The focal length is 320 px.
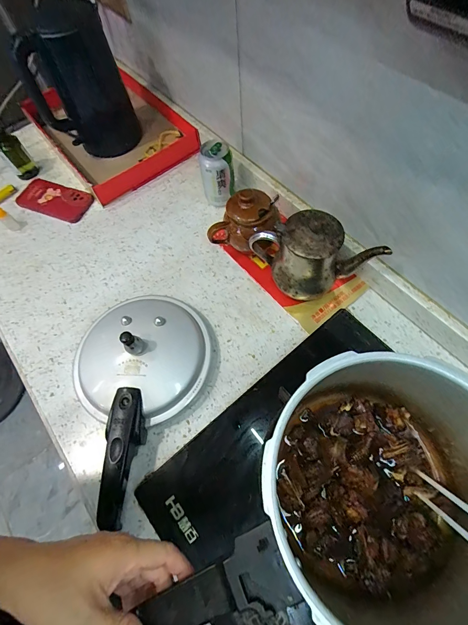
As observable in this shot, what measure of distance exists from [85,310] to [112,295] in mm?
53

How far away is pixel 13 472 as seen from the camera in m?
1.192

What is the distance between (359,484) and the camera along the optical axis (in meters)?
0.349

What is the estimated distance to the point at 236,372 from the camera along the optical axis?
0.510 metres

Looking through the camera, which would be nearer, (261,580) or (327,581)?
(261,580)

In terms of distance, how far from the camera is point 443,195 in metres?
0.379

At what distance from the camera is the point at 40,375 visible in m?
0.528

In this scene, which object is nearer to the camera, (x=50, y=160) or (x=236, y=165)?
(x=236, y=165)

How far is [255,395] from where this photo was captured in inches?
19.31

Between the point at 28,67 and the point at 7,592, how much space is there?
34.27 inches

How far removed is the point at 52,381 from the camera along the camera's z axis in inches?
20.57

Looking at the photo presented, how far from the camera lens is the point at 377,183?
1.461 ft

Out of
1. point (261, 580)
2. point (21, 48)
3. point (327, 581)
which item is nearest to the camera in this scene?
point (261, 580)

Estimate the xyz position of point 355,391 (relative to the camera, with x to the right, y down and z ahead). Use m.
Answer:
(0.151, 0.098, 0.393)

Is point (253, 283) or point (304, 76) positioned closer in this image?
point (304, 76)

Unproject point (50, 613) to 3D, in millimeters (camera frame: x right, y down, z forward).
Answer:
(-123, 202, 212)

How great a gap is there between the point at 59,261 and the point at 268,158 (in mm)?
453

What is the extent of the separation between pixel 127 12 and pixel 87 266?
1.997 ft

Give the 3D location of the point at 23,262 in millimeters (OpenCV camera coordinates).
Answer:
(-415, -98, 622)

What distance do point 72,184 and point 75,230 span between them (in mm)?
115

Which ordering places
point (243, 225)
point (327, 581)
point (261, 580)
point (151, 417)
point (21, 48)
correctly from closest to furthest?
point (261, 580), point (327, 581), point (151, 417), point (243, 225), point (21, 48)

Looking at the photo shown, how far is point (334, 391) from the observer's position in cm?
39.8

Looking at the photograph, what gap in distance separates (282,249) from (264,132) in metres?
0.267
